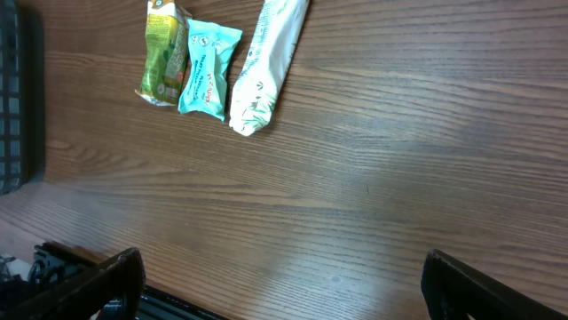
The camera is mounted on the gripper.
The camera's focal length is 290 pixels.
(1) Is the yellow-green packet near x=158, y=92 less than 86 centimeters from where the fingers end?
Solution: Yep
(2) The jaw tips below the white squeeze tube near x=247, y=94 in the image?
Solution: Yep
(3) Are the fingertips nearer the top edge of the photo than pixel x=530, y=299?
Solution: Yep
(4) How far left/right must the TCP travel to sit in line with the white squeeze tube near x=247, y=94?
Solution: Left: 1.8 inches
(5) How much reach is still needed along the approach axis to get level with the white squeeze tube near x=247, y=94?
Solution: 11.2 inches
